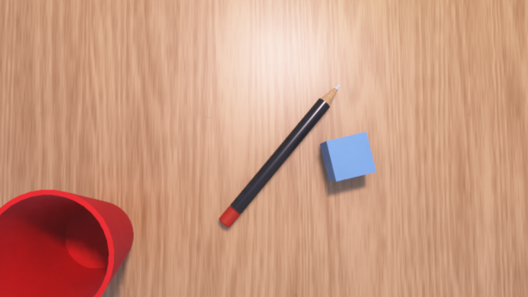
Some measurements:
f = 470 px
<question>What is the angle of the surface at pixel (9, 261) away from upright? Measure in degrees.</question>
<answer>7</answer>
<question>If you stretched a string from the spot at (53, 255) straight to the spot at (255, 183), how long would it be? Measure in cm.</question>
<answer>15.5</answer>
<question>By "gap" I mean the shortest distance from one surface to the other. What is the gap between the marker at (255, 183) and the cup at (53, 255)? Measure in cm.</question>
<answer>6.6</answer>
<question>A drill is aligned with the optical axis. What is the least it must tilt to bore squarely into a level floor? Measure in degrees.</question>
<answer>4</answer>
